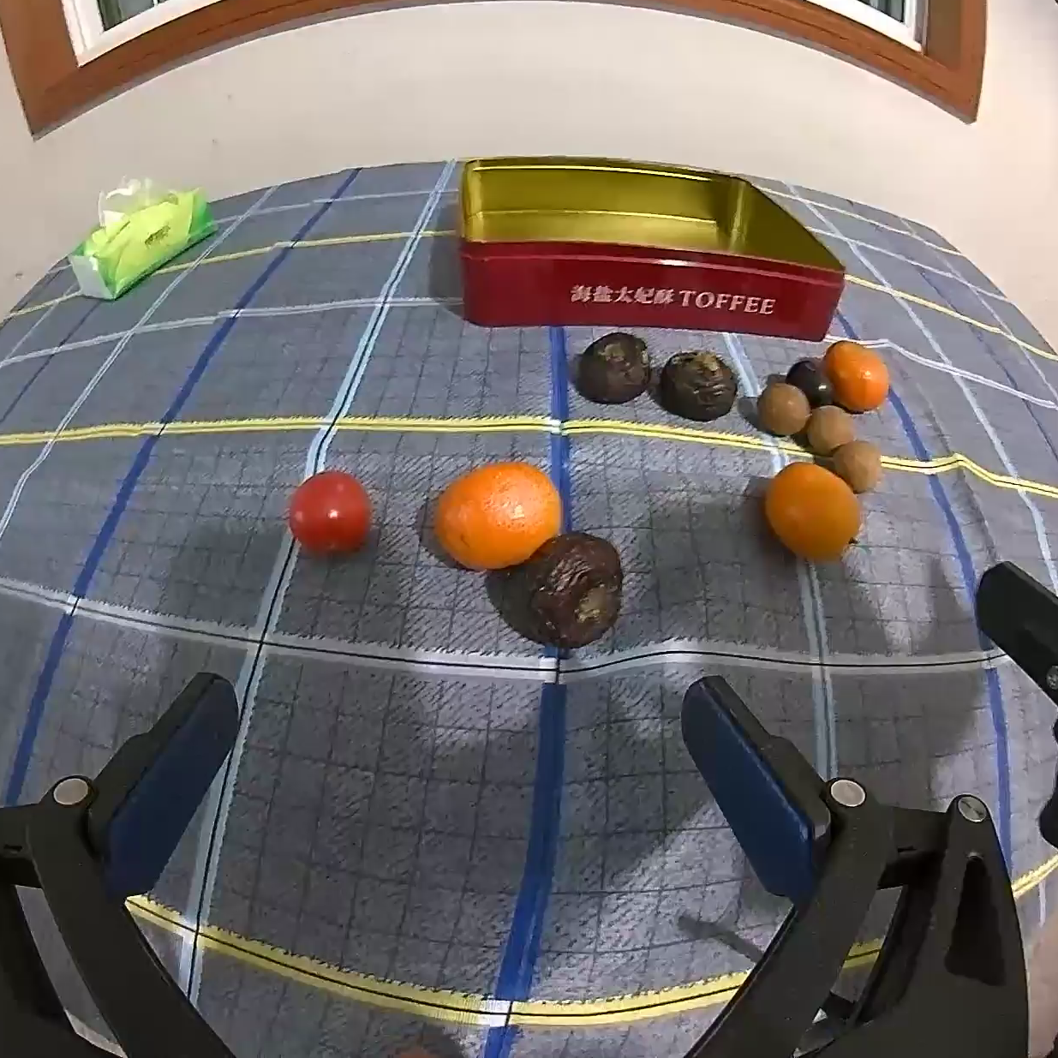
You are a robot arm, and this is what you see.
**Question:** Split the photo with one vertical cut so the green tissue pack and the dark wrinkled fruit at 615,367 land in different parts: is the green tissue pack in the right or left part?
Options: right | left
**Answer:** left

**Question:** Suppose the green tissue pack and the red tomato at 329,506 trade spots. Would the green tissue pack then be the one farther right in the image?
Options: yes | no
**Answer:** yes

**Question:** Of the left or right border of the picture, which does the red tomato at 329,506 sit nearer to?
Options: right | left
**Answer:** left

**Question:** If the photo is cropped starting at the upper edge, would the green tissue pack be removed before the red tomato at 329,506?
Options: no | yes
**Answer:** yes

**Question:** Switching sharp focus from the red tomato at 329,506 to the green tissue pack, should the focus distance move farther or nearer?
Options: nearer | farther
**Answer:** farther

